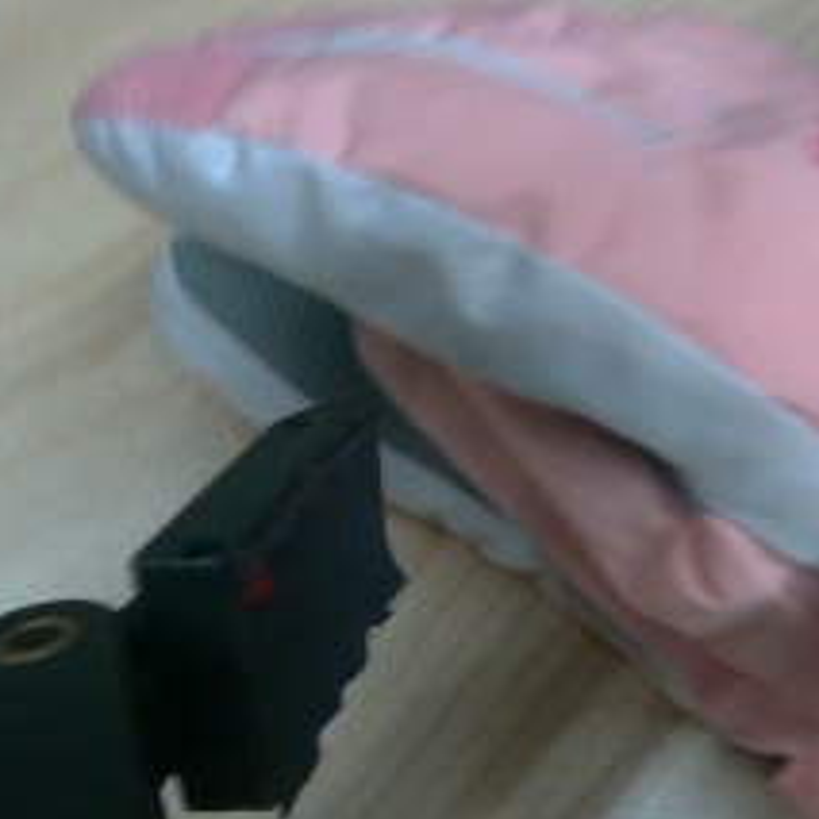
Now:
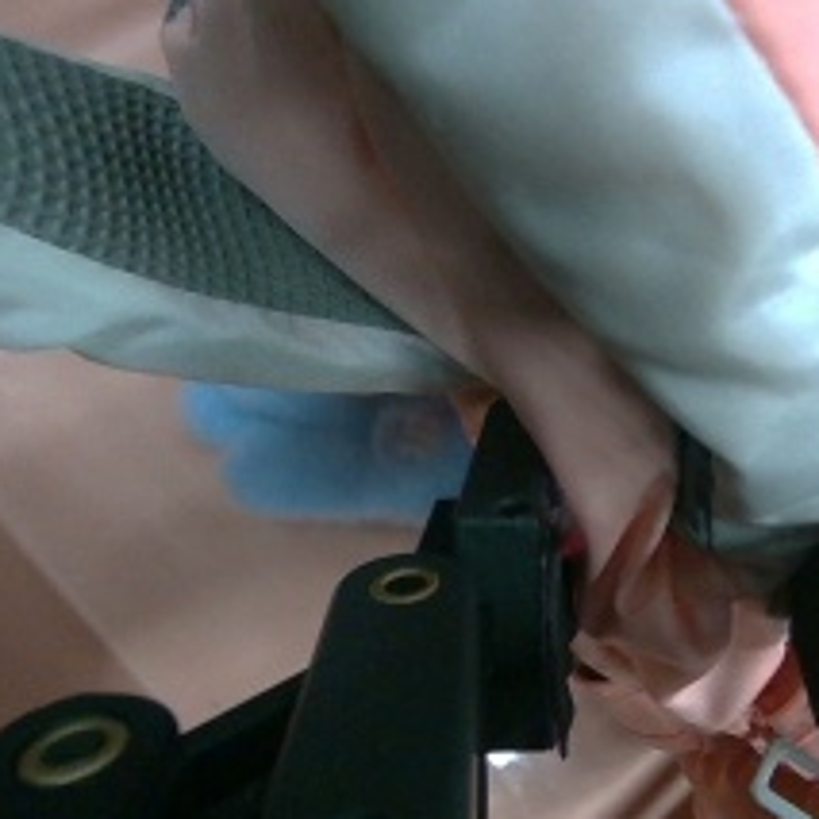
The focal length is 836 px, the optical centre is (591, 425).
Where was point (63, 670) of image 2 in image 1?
out of view
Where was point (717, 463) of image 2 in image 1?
moved
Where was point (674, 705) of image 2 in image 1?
moved
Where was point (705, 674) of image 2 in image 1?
moved
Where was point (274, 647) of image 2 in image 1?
out of view
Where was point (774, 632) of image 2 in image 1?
moved
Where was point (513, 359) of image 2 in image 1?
moved
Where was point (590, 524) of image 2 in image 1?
moved
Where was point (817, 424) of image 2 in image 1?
moved
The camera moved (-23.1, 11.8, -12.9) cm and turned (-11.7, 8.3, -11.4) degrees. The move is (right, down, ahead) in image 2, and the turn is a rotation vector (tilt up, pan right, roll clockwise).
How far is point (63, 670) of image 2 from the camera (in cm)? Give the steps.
In image 1: out of view, so can't triangulate
Depth ≈ 15.3 cm
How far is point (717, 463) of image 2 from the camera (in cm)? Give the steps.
In image 1: it moved, so can't triangulate
Depth ≈ 7.9 cm
